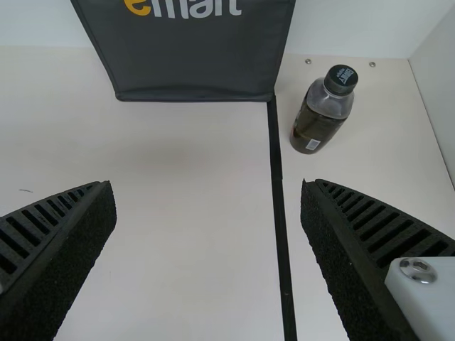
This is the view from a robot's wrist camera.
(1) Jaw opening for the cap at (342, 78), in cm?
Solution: 3.9 centimetres.
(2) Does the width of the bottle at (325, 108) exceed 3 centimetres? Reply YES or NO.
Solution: YES.
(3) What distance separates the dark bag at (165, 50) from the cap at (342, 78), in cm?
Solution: 25.6 centimetres.
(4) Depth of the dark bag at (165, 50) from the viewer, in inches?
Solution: 16.4 inches.
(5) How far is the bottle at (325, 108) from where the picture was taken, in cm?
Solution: 38.1 centimetres.
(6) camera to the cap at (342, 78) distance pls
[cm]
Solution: 35.5 centimetres.
